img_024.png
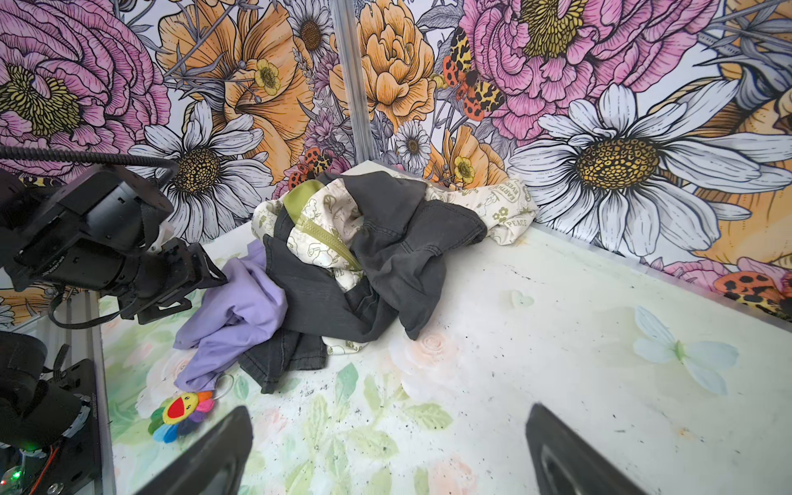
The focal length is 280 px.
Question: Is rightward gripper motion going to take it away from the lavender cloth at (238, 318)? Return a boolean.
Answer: true

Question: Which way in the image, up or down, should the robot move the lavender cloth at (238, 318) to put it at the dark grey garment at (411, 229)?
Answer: up

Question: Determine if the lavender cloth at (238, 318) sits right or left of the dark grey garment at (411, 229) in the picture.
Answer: left

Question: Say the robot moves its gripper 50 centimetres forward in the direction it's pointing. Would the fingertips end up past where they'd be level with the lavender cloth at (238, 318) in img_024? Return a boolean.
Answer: true

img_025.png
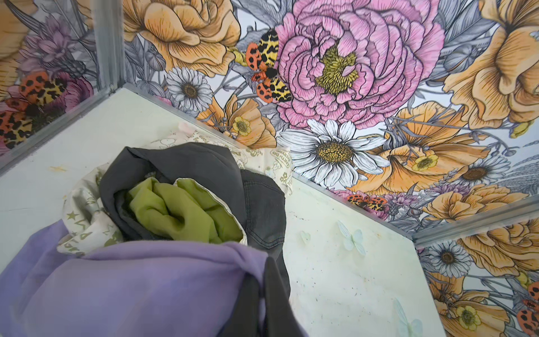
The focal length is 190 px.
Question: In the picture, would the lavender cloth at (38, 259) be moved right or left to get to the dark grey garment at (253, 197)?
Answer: right

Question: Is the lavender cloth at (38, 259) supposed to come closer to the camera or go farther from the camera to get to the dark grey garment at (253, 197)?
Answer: farther

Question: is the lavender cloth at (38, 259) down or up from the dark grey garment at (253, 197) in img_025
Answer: down

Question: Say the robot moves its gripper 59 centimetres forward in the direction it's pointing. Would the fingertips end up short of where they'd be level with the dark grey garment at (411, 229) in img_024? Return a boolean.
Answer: false

